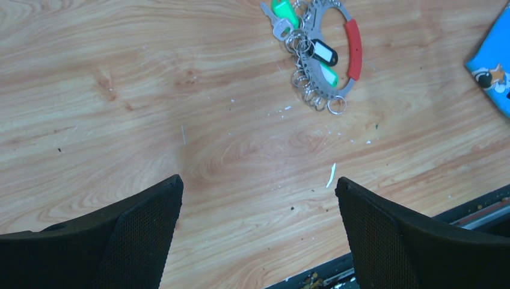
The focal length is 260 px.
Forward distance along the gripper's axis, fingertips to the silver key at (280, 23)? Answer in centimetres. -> 24 centimetres
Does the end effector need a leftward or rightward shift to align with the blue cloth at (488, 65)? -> right
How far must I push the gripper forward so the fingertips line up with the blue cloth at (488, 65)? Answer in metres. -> 0.26 metres
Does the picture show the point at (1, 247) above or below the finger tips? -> below
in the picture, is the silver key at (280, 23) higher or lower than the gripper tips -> higher
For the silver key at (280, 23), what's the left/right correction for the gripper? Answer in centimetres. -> right by 2 centimetres
